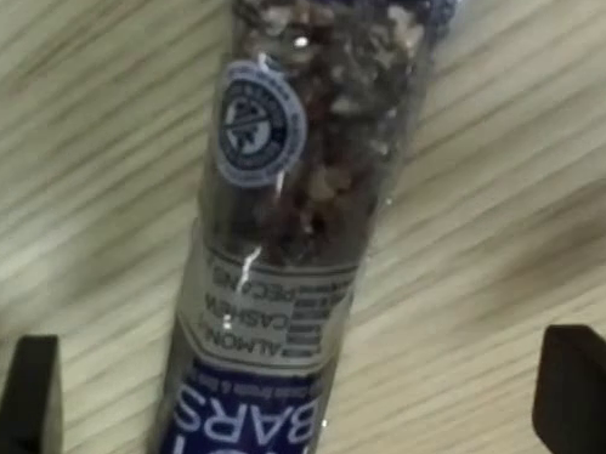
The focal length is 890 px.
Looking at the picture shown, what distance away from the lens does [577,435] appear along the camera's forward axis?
0.506 feet

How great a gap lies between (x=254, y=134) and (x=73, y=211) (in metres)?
0.046

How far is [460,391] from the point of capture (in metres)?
0.199

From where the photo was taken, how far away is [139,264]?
0.581 feet

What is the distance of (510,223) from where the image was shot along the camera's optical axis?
183 millimetres

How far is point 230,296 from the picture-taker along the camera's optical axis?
15.9 centimetres

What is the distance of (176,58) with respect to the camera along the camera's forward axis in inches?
6.29

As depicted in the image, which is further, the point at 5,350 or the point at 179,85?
the point at 5,350

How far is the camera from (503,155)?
0.176 meters

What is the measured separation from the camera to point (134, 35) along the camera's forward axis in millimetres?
157

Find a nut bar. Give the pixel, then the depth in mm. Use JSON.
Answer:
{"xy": [270, 313], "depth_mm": 160}

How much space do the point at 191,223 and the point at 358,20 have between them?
0.179 ft

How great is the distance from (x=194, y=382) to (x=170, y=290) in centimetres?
2.1

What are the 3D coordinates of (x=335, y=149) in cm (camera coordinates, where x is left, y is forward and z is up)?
(-0.5, 14.8, 1.2)

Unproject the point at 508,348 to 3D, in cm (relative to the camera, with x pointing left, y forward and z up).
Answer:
(-4.2, 19.6, -2.6)

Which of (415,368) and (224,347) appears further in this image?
(415,368)

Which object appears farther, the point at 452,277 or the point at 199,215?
the point at 452,277
